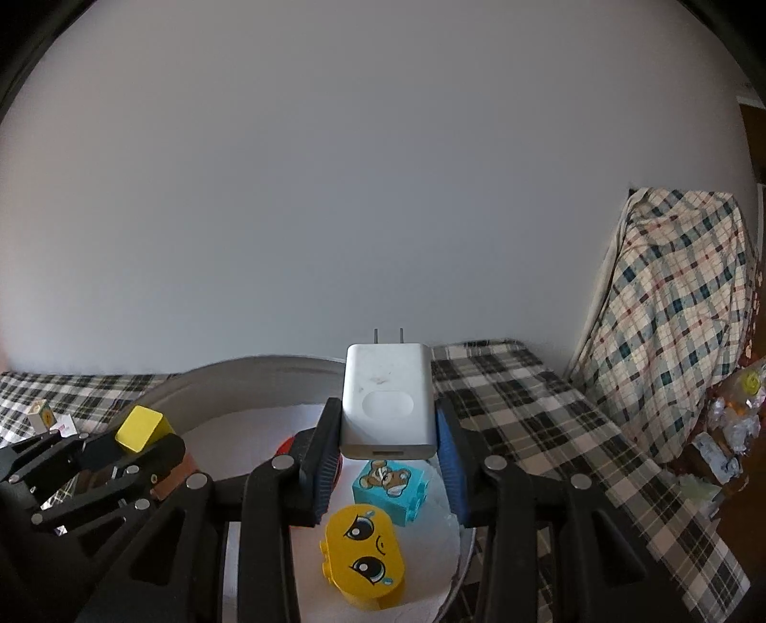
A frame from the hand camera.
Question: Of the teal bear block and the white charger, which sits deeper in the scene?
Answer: the teal bear block

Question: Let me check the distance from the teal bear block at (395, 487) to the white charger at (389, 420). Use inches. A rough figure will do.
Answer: 3 in

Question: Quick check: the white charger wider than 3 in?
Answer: no

